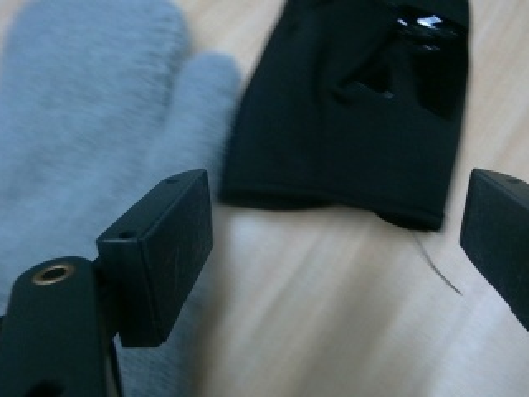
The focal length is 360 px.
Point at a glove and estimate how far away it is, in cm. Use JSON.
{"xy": [346, 128], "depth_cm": 15.4}
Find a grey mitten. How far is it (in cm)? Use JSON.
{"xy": [106, 119], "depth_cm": 16.2}
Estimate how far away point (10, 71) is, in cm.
17.6
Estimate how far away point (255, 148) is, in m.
0.149
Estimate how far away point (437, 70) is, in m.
0.174
